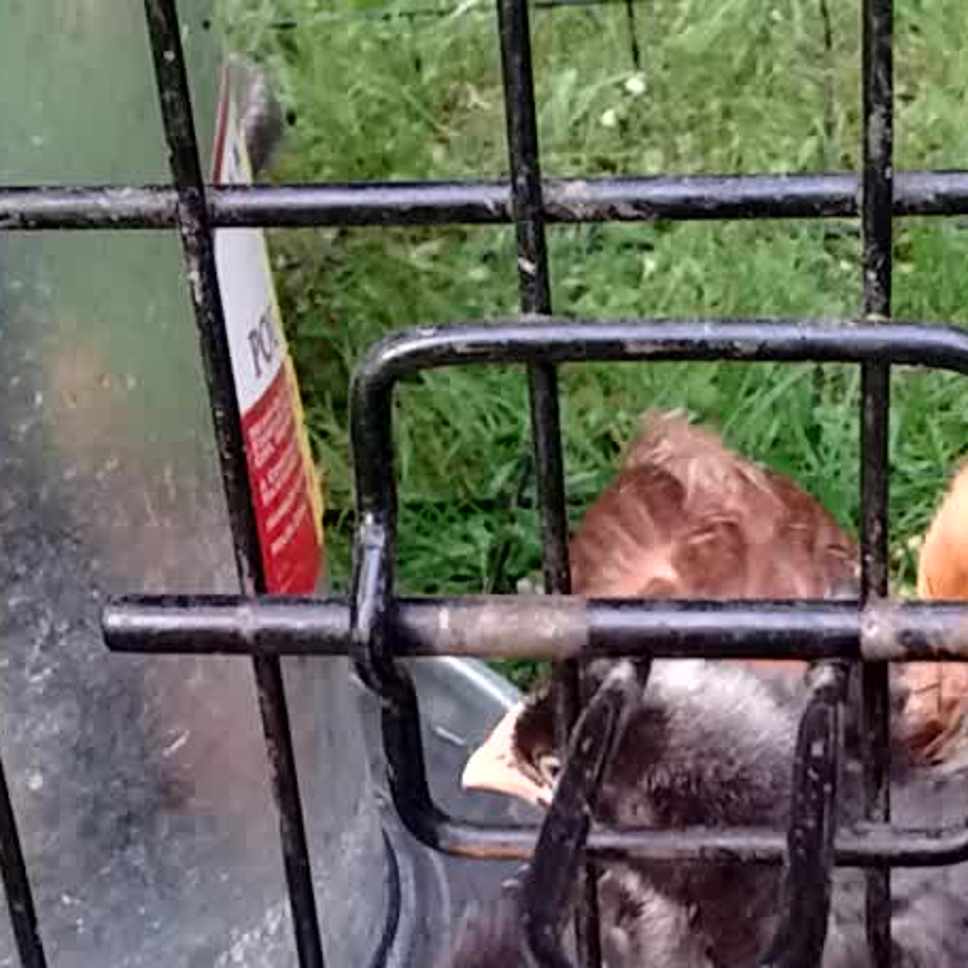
What distance is the gray and black chick seen at 949,956 from the camera at? Report lengths in centimetres. Just the number. -> 52.5
Give the depth of the cage latch seen at 794,882 relative to the camera. Report lengths in centimetres. Just the number. -> 36.8
Find the depth of the red and white label seen at 264,383. Report lengths in centimetres. Just the number. -> 53.3
